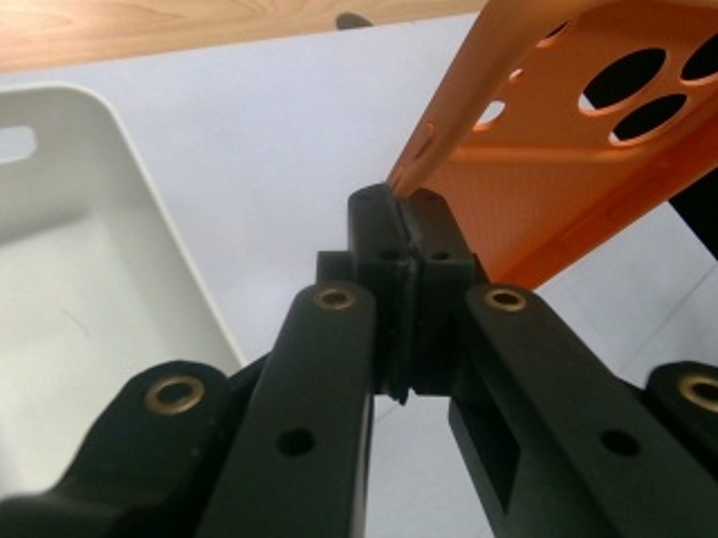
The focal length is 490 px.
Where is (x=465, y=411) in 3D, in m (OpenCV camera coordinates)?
(0.019, 0.025, 0.086)

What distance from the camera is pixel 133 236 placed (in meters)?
0.251

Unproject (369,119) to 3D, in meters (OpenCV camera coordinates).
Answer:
(0.009, -0.126, 0.413)

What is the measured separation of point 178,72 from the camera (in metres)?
0.349

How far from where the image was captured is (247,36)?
1.392 feet

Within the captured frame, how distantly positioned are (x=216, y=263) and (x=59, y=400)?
110 mm

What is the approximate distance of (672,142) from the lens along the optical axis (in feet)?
0.487

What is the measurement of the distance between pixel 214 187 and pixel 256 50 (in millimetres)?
141

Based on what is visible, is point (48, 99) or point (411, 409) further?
point (411, 409)

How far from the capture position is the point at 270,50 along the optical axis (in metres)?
0.398

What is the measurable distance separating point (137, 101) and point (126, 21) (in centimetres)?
10.1

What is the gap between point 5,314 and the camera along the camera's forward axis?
240 mm

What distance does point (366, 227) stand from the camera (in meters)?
0.103

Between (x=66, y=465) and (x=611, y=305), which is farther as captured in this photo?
(x=611, y=305)

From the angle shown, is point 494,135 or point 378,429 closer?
point 494,135

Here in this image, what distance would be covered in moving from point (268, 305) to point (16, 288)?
0.431ft

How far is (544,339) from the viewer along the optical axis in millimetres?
70

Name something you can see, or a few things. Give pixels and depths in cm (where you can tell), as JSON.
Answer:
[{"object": "white tray", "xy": [28, 303], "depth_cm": 24.6}, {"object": "orange phone case", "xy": [604, 135]}]
